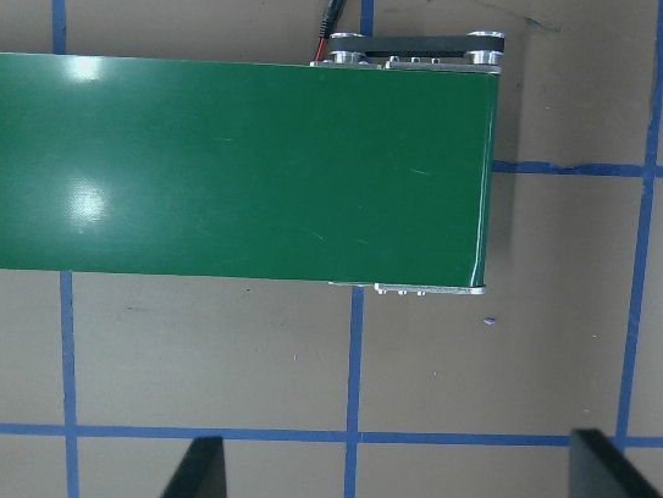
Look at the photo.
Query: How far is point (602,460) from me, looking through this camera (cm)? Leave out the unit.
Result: 12.6
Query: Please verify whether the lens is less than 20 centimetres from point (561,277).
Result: no
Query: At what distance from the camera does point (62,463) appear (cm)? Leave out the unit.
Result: 51.2
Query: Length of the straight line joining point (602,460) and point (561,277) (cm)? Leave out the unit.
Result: 37.5
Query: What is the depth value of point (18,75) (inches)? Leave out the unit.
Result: 15.3
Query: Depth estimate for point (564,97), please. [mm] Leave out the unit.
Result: 450
